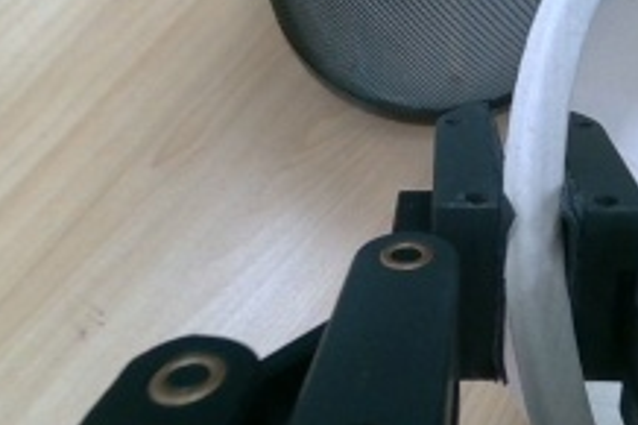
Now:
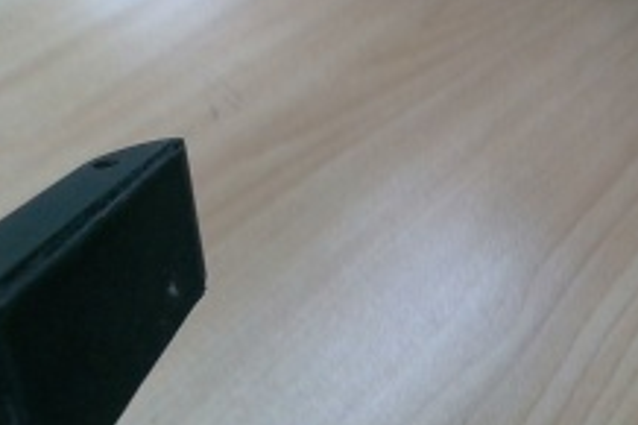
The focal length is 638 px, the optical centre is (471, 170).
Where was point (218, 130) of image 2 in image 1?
[88, 349]
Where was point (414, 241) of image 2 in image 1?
hidden
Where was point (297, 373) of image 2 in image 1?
out of view
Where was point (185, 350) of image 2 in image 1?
out of view
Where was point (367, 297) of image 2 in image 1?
out of view
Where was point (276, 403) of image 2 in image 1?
out of view
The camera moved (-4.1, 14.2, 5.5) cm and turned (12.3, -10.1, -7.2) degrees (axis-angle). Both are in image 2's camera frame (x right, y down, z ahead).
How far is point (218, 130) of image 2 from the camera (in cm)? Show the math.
In image 1: (88, 349)
Lens distortion: small
With the camera's turn undone = (88, 349) rotated by (-12.3, 10.1, 7.2) degrees = (179, 440)
Disparity in y = 440 − 130 = 310 px
Pixels from centre = 440 − 170 = 270 px
Depth = (focal length × move down − pixels from centre × move ahead) / disparity = (638 × 14.2 − 270 × 5.5) / 310 = (9059.6 − 1485) / 310 = 7574.6 / 310 = 24.4 cm
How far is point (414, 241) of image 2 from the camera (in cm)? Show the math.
In image 1: hidden, so can't triangulate
Depth ≈ 22.0 cm
